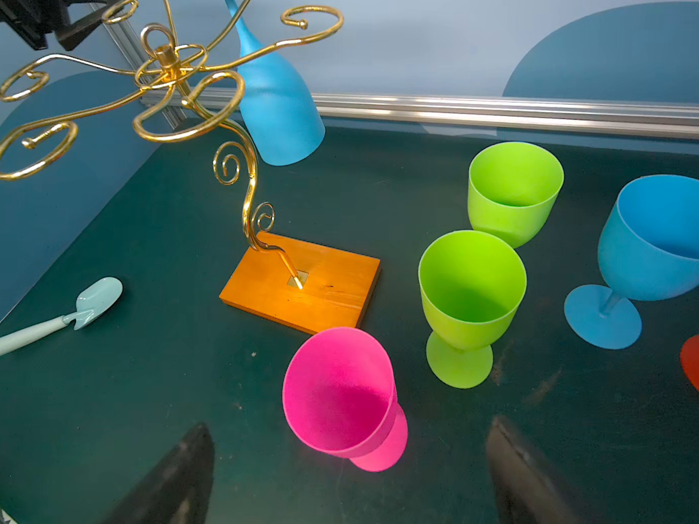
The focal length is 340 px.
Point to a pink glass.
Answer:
[341, 396]

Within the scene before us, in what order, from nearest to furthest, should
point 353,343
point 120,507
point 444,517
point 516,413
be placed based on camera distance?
point 120,507, point 353,343, point 444,517, point 516,413

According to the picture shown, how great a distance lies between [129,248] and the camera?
63.4cm

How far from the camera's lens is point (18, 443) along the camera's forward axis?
467mm

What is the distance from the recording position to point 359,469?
371 mm

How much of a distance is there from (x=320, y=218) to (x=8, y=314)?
591 mm

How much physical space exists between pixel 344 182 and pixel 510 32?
322 millimetres

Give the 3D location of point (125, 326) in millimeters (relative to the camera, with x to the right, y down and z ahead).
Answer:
(-354, 94, 535)

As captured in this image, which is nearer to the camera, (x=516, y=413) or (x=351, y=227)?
(x=516, y=413)

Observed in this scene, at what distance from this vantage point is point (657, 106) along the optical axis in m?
0.45

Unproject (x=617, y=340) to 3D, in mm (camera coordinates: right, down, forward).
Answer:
(295, 80, 385)

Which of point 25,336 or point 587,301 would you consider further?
point 25,336

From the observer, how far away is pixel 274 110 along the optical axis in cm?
34.2

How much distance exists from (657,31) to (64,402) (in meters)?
0.91

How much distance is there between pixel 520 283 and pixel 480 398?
0.540ft

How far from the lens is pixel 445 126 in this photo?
0.58 meters

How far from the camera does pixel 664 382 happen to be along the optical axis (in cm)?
35.8

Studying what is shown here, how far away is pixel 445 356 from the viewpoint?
0.41m
